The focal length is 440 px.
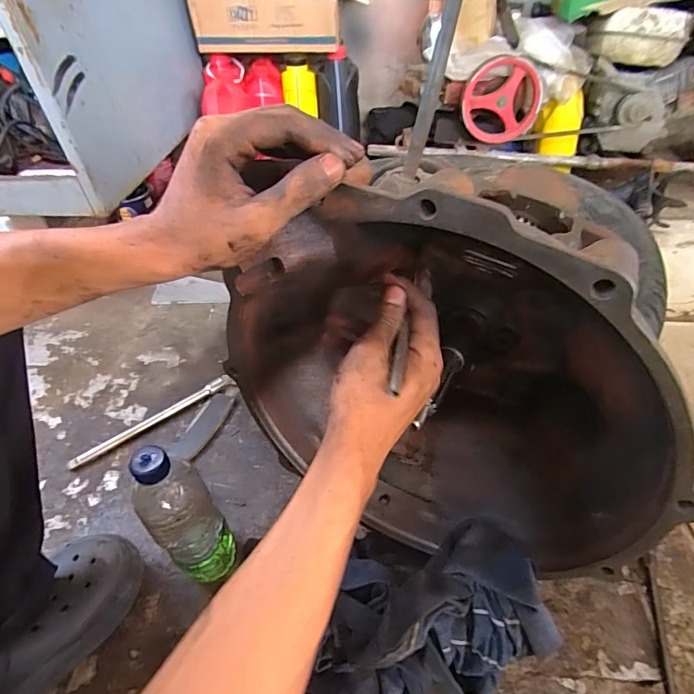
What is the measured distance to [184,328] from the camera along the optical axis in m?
0.864

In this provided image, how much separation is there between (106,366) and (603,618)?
2.715ft

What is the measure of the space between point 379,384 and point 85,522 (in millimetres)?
528

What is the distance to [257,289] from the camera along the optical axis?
0.364m

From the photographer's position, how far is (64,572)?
1.574 feet

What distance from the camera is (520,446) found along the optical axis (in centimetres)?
43.6

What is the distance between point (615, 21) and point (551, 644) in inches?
49.99

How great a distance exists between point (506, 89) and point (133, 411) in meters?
1.098

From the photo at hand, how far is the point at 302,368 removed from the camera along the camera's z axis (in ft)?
1.535

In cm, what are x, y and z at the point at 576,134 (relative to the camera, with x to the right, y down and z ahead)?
(59.0, -54.6, 112.3)

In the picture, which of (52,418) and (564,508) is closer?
(564,508)

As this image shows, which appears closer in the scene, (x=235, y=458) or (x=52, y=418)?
(x=235, y=458)

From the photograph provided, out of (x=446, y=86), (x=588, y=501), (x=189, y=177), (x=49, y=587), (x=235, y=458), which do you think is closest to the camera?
(x=189, y=177)

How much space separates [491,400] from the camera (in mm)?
490

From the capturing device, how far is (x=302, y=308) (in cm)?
42.2

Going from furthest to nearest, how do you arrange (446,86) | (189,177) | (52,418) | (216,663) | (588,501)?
(446,86) → (52,418) → (588,501) → (189,177) → (216,663)

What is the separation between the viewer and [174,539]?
444mm

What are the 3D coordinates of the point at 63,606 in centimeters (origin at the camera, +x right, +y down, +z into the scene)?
(-29.4, 26.9, 45.2)

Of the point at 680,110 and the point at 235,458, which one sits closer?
the point at 235,458

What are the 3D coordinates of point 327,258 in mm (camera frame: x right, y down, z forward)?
(-17, -76, 376)

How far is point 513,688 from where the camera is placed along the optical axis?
1.450 feet

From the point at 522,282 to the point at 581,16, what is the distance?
1027mm

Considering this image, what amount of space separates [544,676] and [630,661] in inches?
3.57
